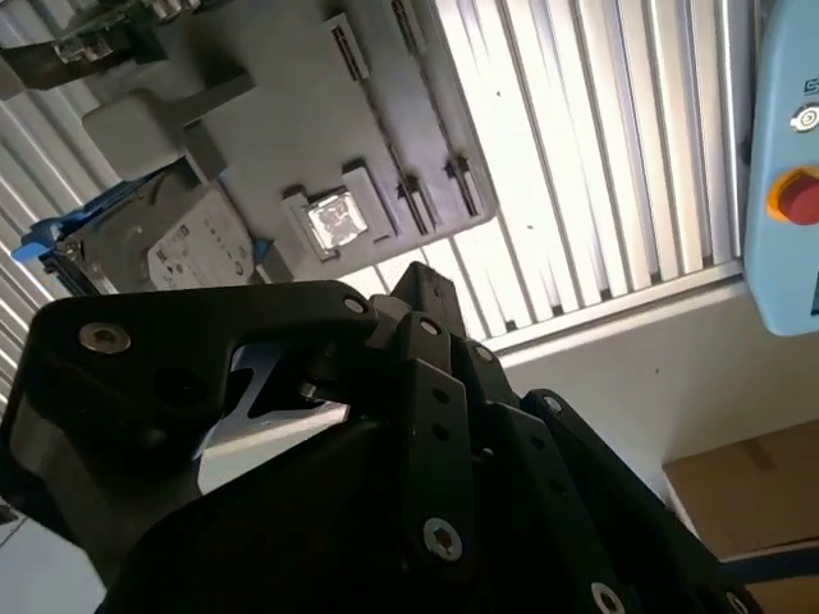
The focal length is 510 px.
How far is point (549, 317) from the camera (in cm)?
41.8
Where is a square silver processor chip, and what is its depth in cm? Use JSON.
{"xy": [337, 223], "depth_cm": 35.6}
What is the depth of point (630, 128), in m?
0.338
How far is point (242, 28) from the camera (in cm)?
29.8
